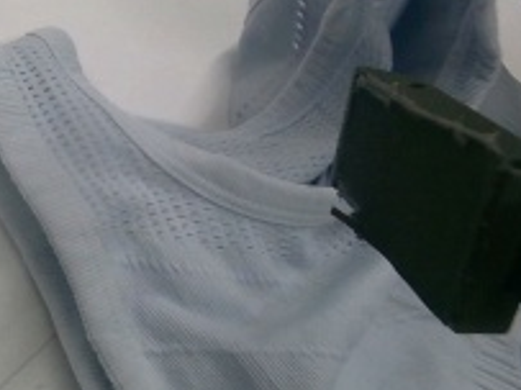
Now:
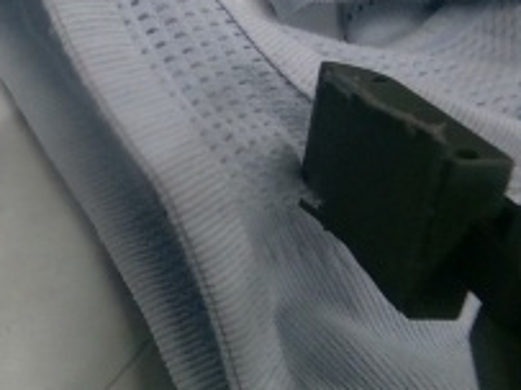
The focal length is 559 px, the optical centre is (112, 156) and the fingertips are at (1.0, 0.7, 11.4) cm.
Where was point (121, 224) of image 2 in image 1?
[35, 251]
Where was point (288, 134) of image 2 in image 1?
[147, 188]
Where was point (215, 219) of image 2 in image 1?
[80, 239]
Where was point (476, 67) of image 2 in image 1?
[290, 144]
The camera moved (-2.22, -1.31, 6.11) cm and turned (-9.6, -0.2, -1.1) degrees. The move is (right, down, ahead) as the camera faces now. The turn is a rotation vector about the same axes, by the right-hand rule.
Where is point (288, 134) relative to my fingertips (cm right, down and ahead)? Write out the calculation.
In image 1: (147, 188)
Lens distortion: small
Without the rotation = (147, 188) rotated by (9.6, 0.2, 1.1) degrees = (149, 95)
Disparity in x = 149 - 288 = -139 px
Pixels from centre = 149 - 112 = 37 px
Depth = (focal length × move right - pixels from centre × move ahead) / disparity = (559 × (-2.22) - 37 × 6.11) / (-139) = (-1240.98 - 226.07) / (-139) = -1467.05 / (-139) = 10.6 cm
Right of the camera = (x - centre x) × depth / focal length = (288 - 112) × 10.6 / 559 = 3.3 cm
Down from the camera = (y - centre y) × depth / focal length = (134 - 156) × 10.6 / 559 = -0.4 cm
From the fingertips = (right, down, depth) - fingertips = (3.3, -0.4, 10.6) - (1.0, 0.7, 11.4) = (2.3, -1.1, -0.8) cm
Would the fingertips close on that exact spot? maybe
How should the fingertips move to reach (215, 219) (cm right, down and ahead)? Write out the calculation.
In image 1: (80, 239)
Lens distortion: small
Without the rotation = (80, 239) rotated by (9.6, 0.2, 1.1) degrees = (82, 144)
Disparity in x = 82 - 215 = -133 px
Pixels from centre = 82 - 112 = -30 px
Depth = (focal length × move right - pixels from centre × move ahead) / disparity = (559 × (-2.22) - (-30) × 6.11) / (-133) = (-1240.98 - (-183.3)) / (-133) = -1057.68 / (-133) = 8.0 cm
Right of the camera = (x - centre x) × depth / focal length = (215 - 112) × 8.0 / 559 = 1.5 cm
Down from the camera = (y - centre y) × depth / focal length = (219 - 156) × 8.0 / 559 = 0.9 cm
From the fingertips = (right, down, depth) - fingertips = (1.5, 0.9, 8.0) - (1.0, 0.7, 11.4) = (0.5, 0.2, -3.4) cm
Would the fingertips close on that exact spot? maybe
